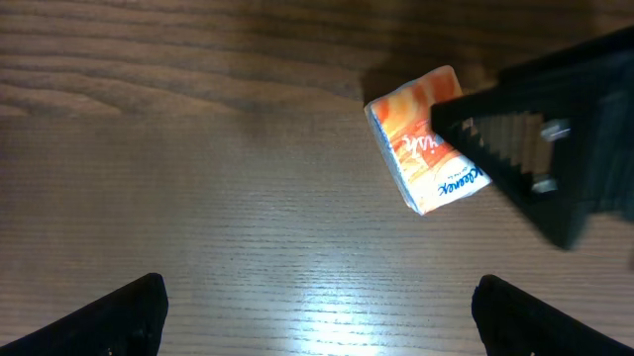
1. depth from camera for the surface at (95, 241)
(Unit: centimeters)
approximately 21.5 centimeters
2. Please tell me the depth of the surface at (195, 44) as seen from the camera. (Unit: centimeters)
approximately 19.9 centimeters
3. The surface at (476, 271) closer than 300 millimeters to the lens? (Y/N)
Y
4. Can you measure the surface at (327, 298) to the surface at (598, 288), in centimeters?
approximately 19.5 centimeters
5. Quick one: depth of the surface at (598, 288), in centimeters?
approximately 22.8 centimeters
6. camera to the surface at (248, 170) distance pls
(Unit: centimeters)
approximately 21.1 centimeters
